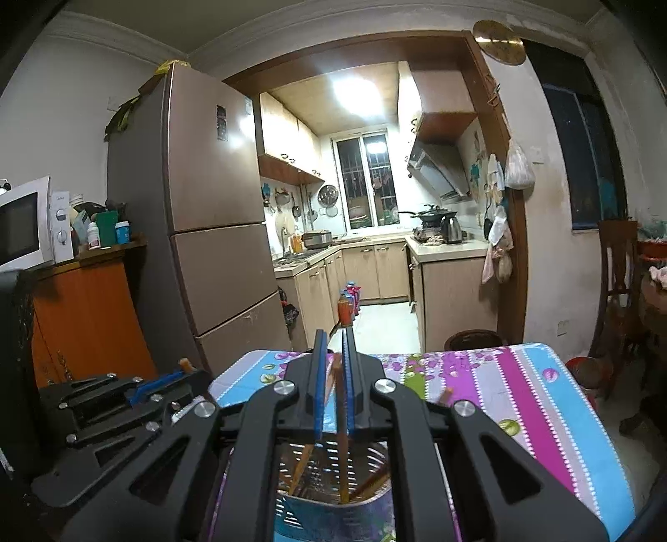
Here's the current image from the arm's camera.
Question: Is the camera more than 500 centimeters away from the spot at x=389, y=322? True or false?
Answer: false

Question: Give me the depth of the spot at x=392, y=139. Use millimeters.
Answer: 3090 millimeters from the camera.

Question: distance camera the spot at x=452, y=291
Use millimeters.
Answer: Estimated at 1470 millimeters.

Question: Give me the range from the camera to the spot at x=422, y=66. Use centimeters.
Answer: Approximately 117.1 centimeters.

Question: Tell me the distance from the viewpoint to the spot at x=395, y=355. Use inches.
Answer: Roughly 21.8 inches from the viewpoint.

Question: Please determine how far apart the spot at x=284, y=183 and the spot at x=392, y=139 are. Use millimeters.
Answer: That's roughly 1606 millimeters.

